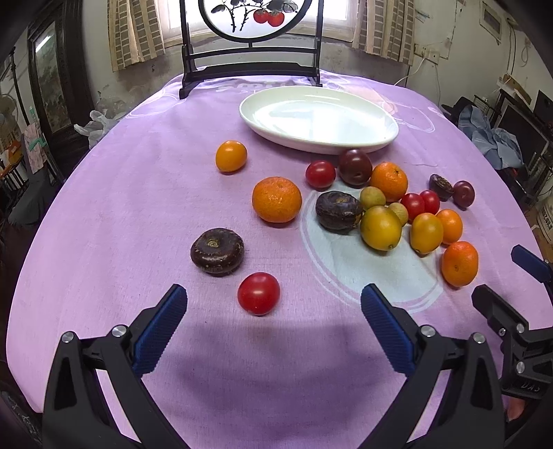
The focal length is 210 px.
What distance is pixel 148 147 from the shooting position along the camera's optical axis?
10.91 inches

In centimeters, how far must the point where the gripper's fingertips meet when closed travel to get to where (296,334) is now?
4.5

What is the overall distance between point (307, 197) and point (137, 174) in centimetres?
22.4

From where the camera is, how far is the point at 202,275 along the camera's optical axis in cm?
16.3

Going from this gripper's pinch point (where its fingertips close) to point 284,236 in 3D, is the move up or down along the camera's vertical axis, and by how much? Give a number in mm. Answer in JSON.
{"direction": "up", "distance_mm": 27}

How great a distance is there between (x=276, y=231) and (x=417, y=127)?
41.4cm

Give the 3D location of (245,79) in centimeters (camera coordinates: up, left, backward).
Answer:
(40.2, 7.5, -47.2)

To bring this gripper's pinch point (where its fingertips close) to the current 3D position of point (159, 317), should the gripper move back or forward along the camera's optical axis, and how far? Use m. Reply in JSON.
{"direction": "back", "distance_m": 0.053}

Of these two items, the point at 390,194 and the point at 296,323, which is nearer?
the point at 296,323

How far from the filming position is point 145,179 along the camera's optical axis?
9.18 inches

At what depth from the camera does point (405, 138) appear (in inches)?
12.43

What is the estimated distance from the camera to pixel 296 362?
0.124 meters

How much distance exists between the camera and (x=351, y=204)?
177mm

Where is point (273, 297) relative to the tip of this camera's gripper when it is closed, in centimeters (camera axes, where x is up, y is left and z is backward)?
(-1.2, 0.0, -0.6)

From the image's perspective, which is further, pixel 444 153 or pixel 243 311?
pixel 444 153

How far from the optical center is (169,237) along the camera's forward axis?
0.185 meters

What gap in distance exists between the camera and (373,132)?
296 mm

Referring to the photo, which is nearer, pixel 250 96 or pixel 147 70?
pixel 250 96

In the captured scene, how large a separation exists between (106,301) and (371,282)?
0.772 feet

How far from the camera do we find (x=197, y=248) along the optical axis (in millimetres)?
157

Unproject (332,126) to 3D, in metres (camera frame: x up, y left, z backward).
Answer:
(0.161, -0.094, -0.305)

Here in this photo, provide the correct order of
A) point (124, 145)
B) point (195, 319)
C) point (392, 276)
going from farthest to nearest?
point (124, 145) > point (392, 276) > point (195, 319)

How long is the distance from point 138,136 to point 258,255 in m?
0.320

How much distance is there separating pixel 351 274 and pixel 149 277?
172 mm

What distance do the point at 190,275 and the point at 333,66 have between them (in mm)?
1234

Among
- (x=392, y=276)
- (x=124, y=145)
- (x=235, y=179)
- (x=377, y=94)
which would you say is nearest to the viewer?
(x=392, y=276)

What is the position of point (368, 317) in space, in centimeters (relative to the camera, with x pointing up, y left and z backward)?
(-4.8, -5.1, -9.8)
